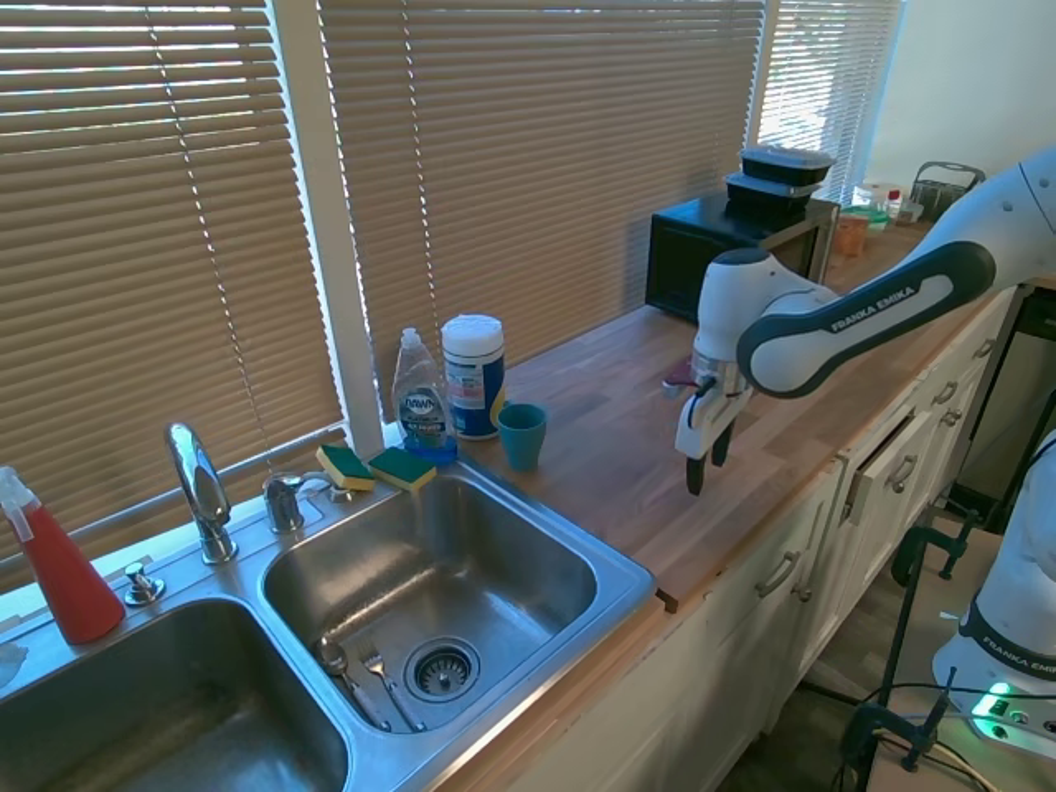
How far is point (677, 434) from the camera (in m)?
0.876
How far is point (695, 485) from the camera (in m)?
0.958
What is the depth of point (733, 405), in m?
0.935
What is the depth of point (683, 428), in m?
0.867
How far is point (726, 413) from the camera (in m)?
0.921
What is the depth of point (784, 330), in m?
0.717
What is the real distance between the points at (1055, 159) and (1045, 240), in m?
0.071
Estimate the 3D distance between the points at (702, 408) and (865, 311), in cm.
23.6
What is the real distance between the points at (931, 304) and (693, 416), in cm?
29.7
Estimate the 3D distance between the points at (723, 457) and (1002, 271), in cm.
46.7
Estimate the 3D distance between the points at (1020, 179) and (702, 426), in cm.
41.0
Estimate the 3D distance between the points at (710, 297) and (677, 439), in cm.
18.9
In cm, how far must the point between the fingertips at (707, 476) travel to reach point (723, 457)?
4.2
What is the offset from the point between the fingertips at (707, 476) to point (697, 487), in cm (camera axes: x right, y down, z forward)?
-2.6, 1.1, -4.4
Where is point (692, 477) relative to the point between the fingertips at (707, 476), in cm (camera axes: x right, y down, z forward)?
-3.5, -0.4, -5.0
